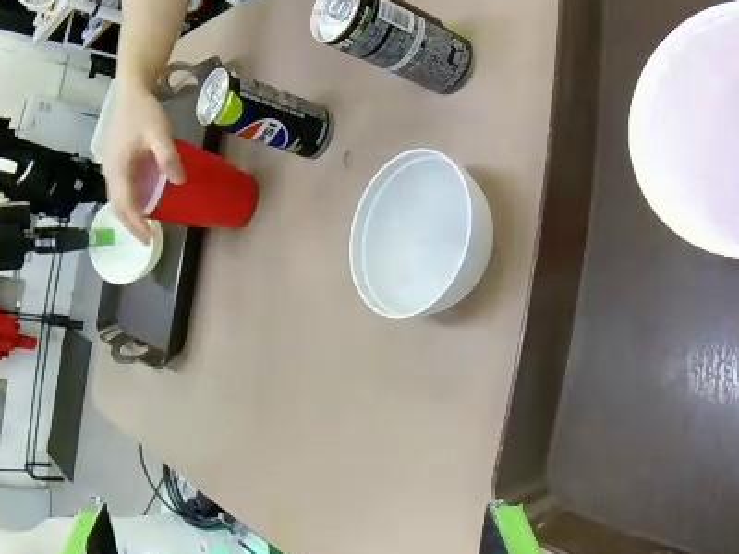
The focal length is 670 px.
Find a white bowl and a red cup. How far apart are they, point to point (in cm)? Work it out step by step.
White bowl: at (422, 231), depth ≈ 47.1 cm
Red cup: at (217, 196), depth ≈ 64.1 cm
Difference in the image plane ≈ 17.6 cm
Depth difference = 64.1 − 47.1 = 17.0 cm
Straight-line distance = √(difference in the image plane² + depth difference²) = √(17.6² + 17.0²) = 24.5 cm
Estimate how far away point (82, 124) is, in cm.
356.4
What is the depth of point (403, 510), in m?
0.462
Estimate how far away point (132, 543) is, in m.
0.907
